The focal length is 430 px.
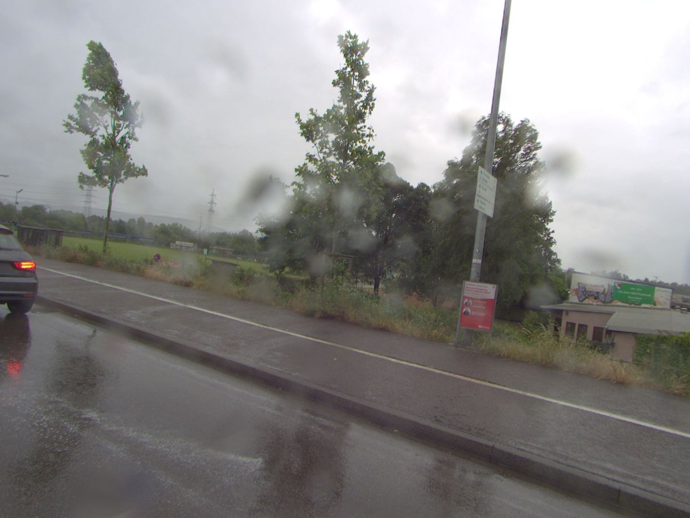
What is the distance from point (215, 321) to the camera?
8044 millimetres

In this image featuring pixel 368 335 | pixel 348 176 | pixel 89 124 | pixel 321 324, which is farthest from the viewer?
pixel 89 124

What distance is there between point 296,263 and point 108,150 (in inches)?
1116

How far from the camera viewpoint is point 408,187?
39.9 meters

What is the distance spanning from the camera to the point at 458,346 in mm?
7990

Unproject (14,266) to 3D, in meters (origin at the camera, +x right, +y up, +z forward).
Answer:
(-4.95, -0.12, 6.70)

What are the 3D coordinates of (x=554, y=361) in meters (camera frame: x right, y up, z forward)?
(3.68, -1.72, 7.21)

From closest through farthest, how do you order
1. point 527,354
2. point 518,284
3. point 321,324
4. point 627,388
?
point 627,388
point 527,354
point 321,324
point 518,284

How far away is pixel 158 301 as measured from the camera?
969 centimetres

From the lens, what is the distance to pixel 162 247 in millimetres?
31978

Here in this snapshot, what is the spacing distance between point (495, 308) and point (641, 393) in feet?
8.82

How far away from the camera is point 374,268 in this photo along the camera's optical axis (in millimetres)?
42996

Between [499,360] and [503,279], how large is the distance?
28.0 meters

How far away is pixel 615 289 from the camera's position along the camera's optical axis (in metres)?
47.9

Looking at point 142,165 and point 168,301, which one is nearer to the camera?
point 168,301

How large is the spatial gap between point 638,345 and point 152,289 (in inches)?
680

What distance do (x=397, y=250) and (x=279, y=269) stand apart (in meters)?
13.9

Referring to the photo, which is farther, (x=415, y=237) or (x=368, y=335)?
(x=415, y=237)

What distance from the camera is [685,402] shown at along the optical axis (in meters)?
5.81

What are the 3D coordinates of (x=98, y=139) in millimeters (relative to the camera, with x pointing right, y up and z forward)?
(-9878, 4610, 17888)

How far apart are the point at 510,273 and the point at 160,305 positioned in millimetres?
30277

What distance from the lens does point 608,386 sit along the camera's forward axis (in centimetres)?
616

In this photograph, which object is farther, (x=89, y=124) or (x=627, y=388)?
(x=89, y=124)
